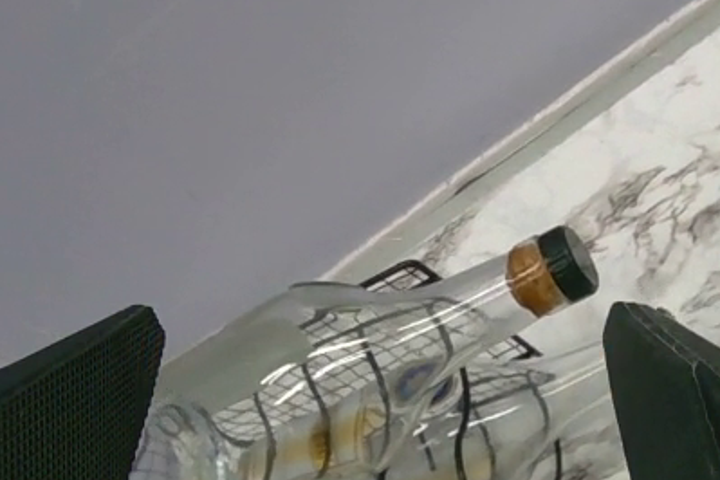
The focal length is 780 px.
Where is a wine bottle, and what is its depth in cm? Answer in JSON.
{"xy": [291, 403], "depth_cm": 37.0}
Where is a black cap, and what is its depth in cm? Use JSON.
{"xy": [567, 260], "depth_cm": 28.1}
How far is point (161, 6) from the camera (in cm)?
45.2
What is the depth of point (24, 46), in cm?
44.6
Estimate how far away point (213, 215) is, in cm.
56.9
